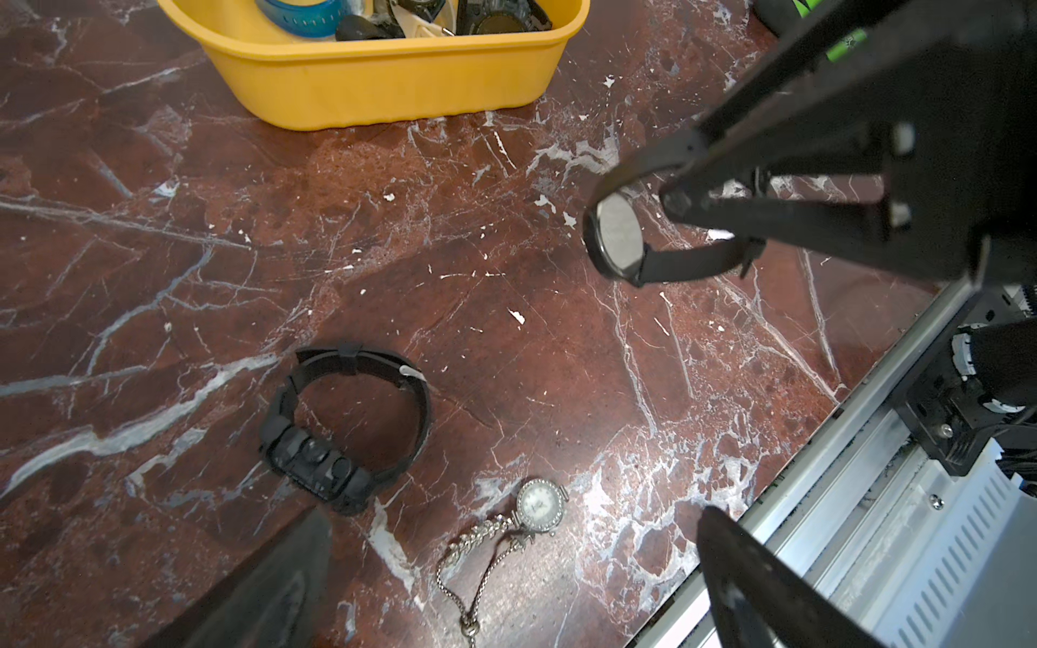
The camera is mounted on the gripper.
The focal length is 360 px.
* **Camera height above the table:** 22.1 centimetres.
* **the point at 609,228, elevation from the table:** 9.4 centimetres.
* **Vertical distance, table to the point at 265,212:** 0.0 centimetres.
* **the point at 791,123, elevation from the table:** 16.5 centimetres.
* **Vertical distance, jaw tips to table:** 11.8 centimetres.
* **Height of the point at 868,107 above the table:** 17.7 centimetres.
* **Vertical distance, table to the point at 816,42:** 16.4 centimetres.
